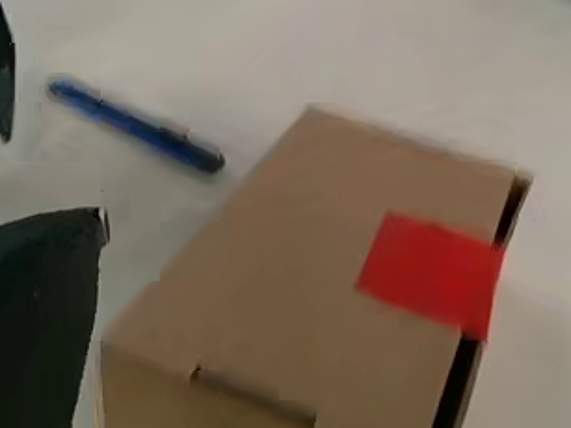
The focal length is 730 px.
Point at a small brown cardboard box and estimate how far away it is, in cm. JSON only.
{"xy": [318, 387], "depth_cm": 18.8}
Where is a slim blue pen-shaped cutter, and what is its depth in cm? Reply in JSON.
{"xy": [134, 121], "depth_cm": 37.4}
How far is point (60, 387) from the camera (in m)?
0.084
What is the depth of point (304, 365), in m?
0.194
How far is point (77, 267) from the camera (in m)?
0.091
